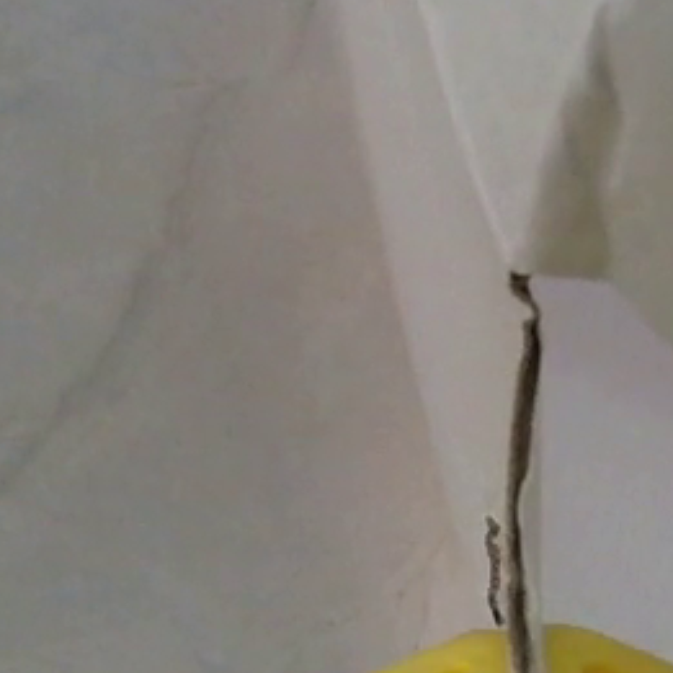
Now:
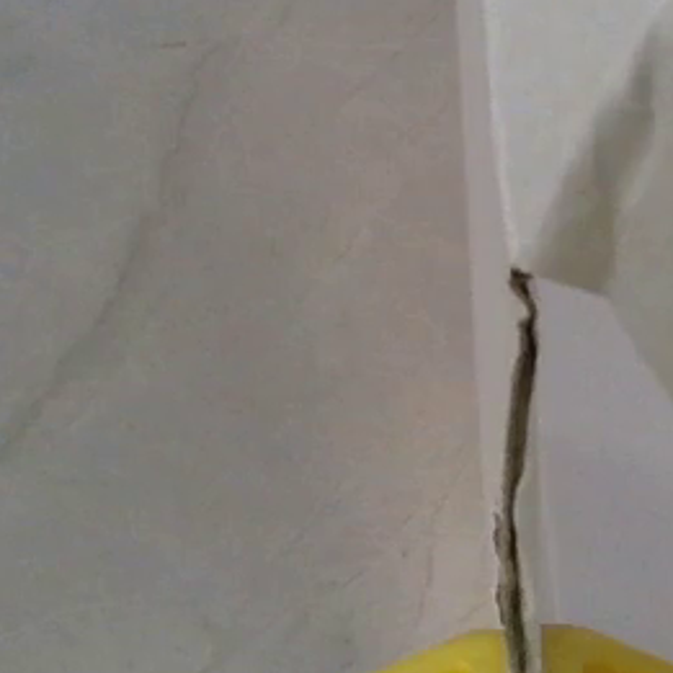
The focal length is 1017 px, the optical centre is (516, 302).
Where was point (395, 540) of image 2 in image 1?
[392, 581]
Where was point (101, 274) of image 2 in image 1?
[106, 309]
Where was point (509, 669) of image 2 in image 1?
on the gripper
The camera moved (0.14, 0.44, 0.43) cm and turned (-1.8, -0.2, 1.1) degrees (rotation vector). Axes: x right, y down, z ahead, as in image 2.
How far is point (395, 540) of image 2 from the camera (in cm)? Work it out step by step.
Match in image 1: (392, 581)
Lens distortion: small
With the camera's turn undone = (392, 581) rotated by (1.8, 0.2, -1.1) degrees = (402, 549)
Disparity in y = 549 - 540 = 9 px, too small to triangulate
Estimated depth ≈ 34.0 cm
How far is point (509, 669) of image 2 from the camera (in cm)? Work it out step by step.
Match in image 1: it moves with the camera, so can't triangulate
Estimated depth ≈ 8.0 cm
